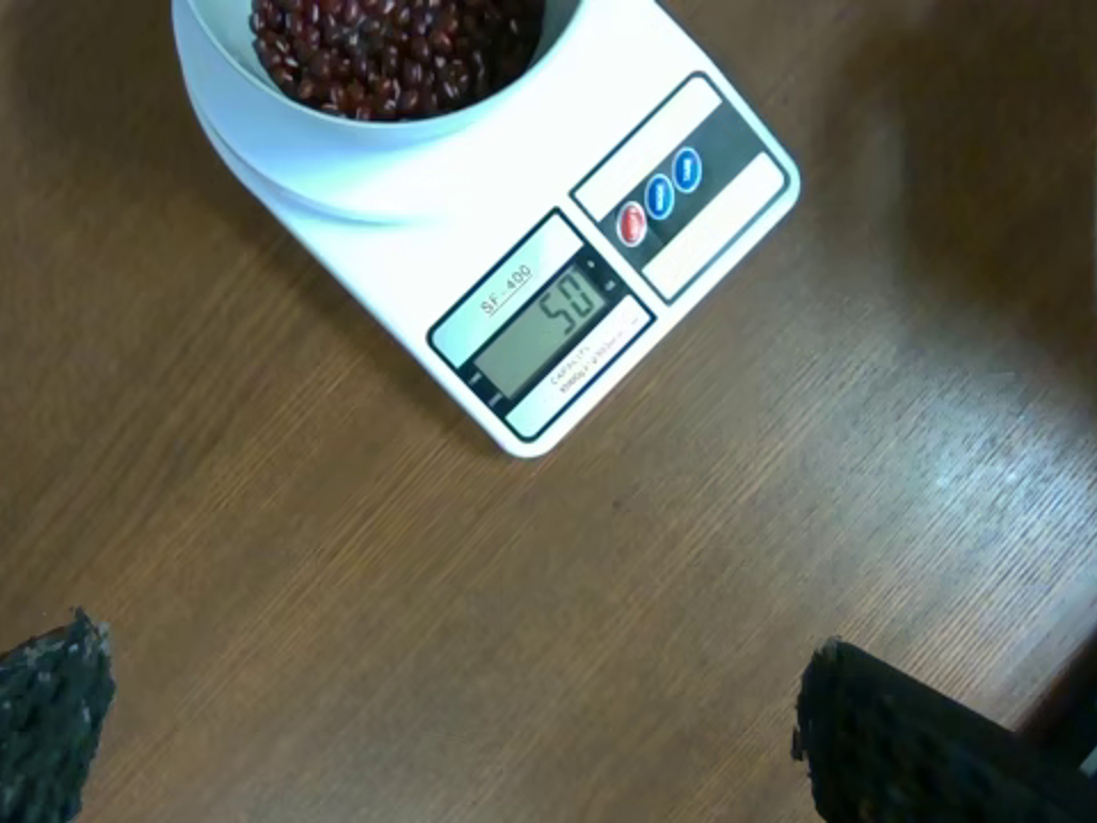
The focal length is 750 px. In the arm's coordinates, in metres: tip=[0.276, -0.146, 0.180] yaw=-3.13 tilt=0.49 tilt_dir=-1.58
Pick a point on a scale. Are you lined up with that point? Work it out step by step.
Scale: at (529, 236)
Spot straight below the gripper: (458, 519)
Error right in the picture ~ 0.025 m
Error up in the picture ~ 0.105 m
Picture right, in the arm's axes = (cos(yaw), sin(yaw)) = (cos(-3.13), sin(-3.13)) = (-1.000, -0.012)
Picture up, in the arm's axes = (-sin(yaw), cos(yaw)) = (0.012, -1.000)
Move = error right * picture right + error up * picture up = 0.025 * (-1.000, -0.012) + 0.105 * (0.012, -1.000) = (-0.024, -0.105) m
Goal = tip + move = (0.276, -0.146) + (-0.024, -0.105) = (0.252, -0.251) m
Length of the move = sqrt((-0.024)**2 + (-0.105)**2) = 0.108 m
Lined up (within 0.02 m)? 0.108 >= 0.02, so no
